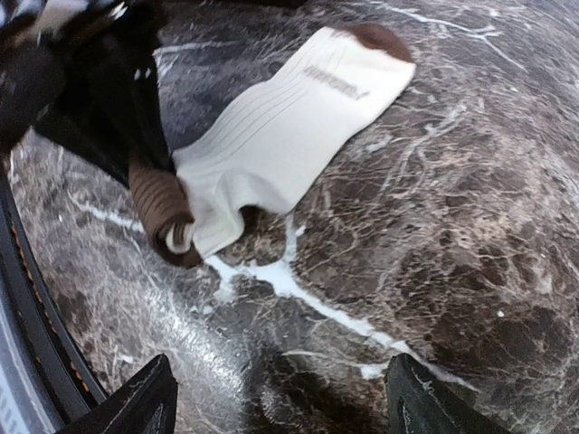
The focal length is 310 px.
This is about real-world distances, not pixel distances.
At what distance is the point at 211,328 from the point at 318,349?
51 millimetres

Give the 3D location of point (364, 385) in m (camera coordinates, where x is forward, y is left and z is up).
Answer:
(0.109, -0.033, -0.067)

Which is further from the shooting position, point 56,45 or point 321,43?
point 321,43

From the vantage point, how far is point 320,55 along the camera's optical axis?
0.588ft

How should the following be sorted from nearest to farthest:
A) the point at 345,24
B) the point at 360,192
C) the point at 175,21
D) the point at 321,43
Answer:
the point at 360,192 < the point at 321,43 < the point at 345,24 < the point at 175,21

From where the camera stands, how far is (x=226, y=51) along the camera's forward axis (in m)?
0.227

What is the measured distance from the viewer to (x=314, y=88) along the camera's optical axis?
175 mm

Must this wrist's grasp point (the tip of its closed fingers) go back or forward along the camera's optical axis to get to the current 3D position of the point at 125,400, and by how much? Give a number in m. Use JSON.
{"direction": "back", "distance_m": 0.030}

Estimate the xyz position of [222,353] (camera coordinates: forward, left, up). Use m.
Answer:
(0.129, 0.027, -0.061)

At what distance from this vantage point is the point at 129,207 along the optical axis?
18.2cm

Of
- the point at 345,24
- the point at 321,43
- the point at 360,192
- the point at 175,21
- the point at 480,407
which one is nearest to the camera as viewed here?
the point at 480,407

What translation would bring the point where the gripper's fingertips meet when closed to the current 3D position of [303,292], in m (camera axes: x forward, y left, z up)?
(0.038, -0.009, 0.019)

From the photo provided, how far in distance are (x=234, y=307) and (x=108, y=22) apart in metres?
0.145

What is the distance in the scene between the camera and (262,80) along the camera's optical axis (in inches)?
7.78

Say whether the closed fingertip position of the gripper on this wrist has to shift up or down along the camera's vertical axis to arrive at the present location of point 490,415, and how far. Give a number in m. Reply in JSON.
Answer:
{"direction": "down", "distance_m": 0.028}

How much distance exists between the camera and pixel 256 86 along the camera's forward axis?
0.191 m

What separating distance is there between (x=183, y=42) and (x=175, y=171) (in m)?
0.170

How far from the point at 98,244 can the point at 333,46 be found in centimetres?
19.8

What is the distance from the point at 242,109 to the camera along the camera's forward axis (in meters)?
0.183

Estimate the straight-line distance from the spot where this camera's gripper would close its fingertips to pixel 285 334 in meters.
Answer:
0.033

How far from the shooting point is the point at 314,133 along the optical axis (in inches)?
6.34

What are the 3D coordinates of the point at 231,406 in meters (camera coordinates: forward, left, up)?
(0.118, 0.022, -0.083)

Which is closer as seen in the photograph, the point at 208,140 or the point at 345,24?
the point at 208,140

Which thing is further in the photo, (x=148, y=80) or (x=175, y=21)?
(x=175, y=21)

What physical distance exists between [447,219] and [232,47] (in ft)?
0.682

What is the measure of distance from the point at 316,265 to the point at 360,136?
7.3 cm

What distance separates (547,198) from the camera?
115mm
